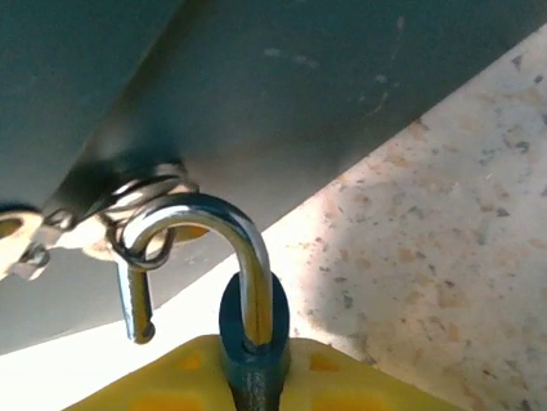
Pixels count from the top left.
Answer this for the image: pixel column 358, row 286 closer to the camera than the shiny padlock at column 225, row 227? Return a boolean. false
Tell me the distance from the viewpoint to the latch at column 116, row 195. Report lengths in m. Around 0.063 metres.
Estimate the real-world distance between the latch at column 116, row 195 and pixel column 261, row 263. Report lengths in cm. approx 2.1 centimetres
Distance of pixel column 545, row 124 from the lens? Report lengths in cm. 7.3 centimetres from the camera.
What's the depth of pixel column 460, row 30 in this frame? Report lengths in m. 0.062 metres from the camera.
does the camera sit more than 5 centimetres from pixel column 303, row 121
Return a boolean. true
